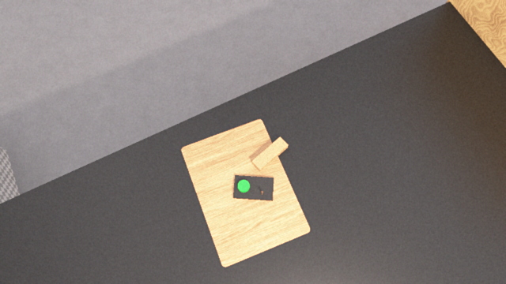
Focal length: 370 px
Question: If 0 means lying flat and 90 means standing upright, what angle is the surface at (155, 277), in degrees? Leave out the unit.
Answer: 0

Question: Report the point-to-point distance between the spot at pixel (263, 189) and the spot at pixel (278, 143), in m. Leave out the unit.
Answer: 0.156

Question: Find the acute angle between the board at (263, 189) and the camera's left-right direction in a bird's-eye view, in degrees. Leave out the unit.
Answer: 4

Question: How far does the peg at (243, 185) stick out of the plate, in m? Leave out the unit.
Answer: 0.014

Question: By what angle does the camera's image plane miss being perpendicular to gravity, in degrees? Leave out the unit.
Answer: 20

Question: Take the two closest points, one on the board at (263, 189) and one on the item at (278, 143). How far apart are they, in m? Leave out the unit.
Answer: 0.018

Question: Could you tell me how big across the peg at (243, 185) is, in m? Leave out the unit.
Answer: 0.037

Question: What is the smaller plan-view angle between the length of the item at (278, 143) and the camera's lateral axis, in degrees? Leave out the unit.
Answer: 42

